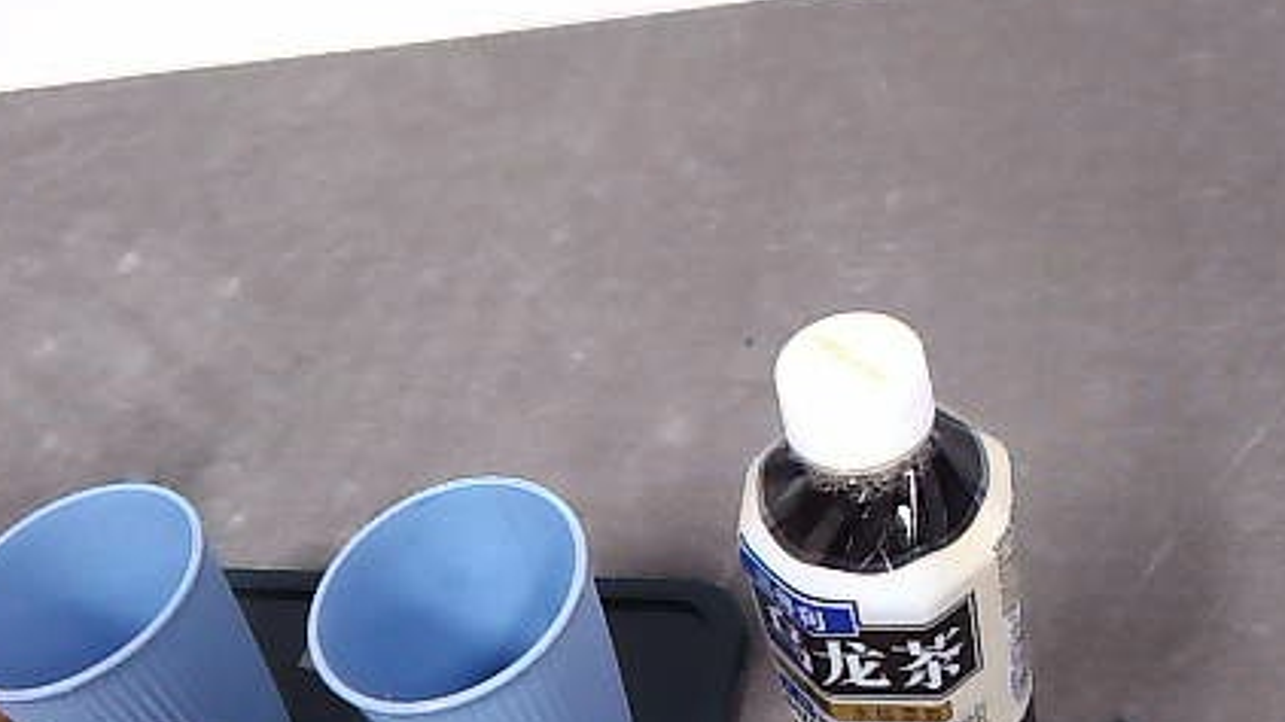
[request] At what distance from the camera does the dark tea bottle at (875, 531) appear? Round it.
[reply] About 28 cm.
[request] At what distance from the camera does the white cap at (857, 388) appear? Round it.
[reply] About 27 cm.
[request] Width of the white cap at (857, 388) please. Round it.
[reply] About 3 cm.
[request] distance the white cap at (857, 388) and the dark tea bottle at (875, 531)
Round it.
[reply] About 3 cm.
